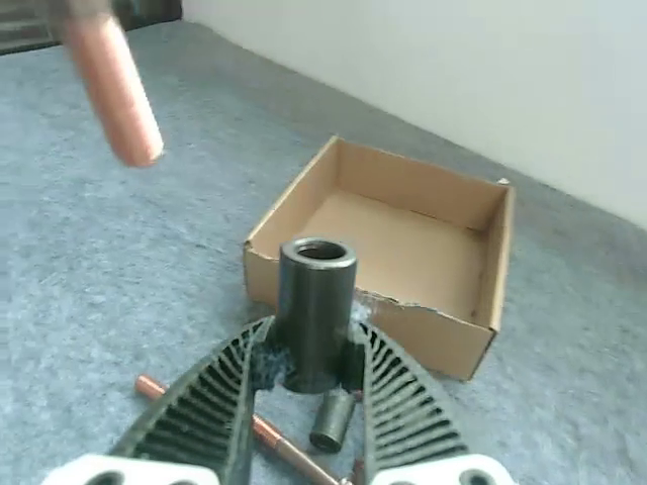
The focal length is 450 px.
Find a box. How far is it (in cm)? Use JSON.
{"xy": [404, 237], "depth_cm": 37.0}
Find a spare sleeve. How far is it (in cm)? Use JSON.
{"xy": [331, 422], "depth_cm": 23.5}
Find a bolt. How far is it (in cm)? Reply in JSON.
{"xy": [271, 433], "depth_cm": 23.4}
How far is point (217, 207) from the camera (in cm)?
37.7
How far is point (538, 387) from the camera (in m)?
0.281
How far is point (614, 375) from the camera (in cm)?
29.4
